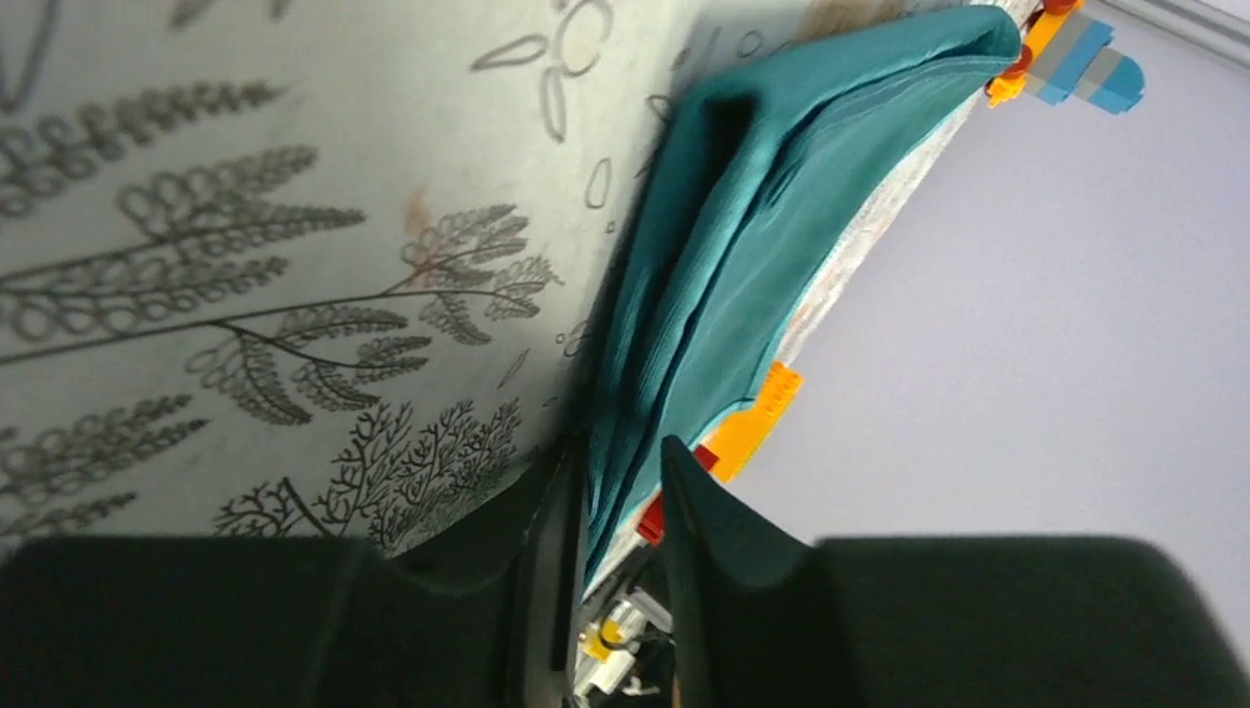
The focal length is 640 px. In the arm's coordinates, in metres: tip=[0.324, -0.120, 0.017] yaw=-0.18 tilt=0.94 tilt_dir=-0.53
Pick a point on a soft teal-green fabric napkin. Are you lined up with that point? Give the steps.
Soft teal-green fabric napkin: at (796, 129)
Going straight down, the gripper lands at: (618, 440)
Gap right in the image ≈ 0.050 m
Gap up in the image ≈ 0.061 m
Image right, in the arm's axes = (cos(yaw), sin(yaw)) = (cos(-0.18), sin(-0.18)) = (0.984, -0.179)
Image up, in the arm's axes = (-sin(yaw), cos(yaw)) = (0.179, 0.984)
Move = gap right * image right + gap up * image up = 0.050 * (0.984, -0.179) + 0.061 * (0.179, 0.984) = (0.060, 0.051) m
New position = tip + move = (0.324, -0.120) + (0.060, 0.051) = (0.384, -0.069) m
Distance to move = sqrt(0.060^2 + 0.051^2) = 0.079 m
Lined up (within 0.02 m)? 0.079 >= 0.02, so no
